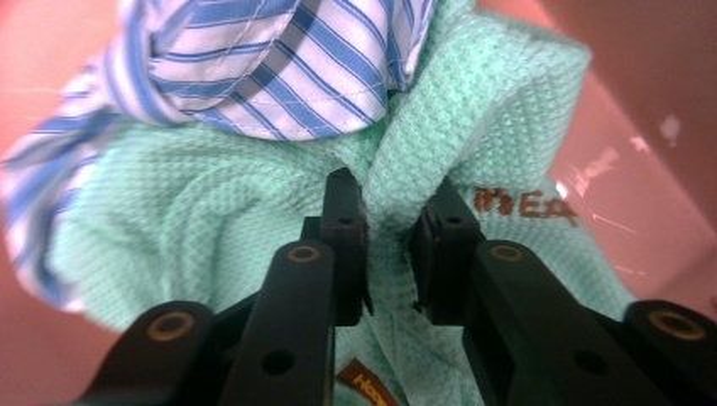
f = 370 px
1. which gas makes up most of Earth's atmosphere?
Nitrogen
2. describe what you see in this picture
A black two-finger gripper is pinching a mint green textured cloth with brown lettering on it, next to a blue-and-white striped fabric, over a glossy pinkish surface.
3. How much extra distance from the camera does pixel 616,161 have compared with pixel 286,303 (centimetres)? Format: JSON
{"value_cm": 8.3}
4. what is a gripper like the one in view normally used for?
It's used for grasping, holding and moving objects.
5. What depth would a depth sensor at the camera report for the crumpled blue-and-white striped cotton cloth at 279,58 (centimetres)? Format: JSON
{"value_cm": 9.3}
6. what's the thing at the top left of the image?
It's a crumpled piece of striped fabric.
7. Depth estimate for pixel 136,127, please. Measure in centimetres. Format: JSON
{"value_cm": 10.2}
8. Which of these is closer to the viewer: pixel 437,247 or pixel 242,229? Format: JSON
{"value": "pixel 437,247"}
